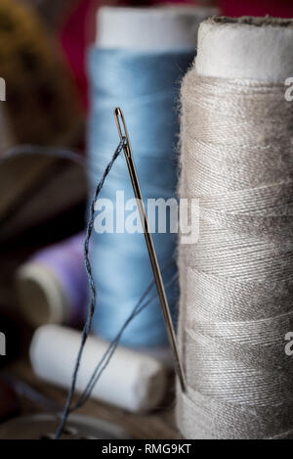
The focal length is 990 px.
Estimate the true distance between the cream colored thread spool at x=115, y=381 and the metal needle shaft at x=149, y=244. [centimeters] Leave out the unit.
3.8
What's the actual width across the cream colored thread spool at x=115, y=381? [centimeters] Leave out the unit.
1.1
What's nearer the camera in this picture, the cream colored thread spool at x=115, y=381 or the metal needle shaft?
metal needle shaft
How long is the metal needle shaft? [centimeters] Leave out the unit.
4.7
Need depth of the spool of thread in background at x=153, y=131 from the camera. [centimeters] Leave out the unit.
20.2
how long is the spool of thread in background at x=153, y=131
[centimeters] Leave out the unit.
6.8
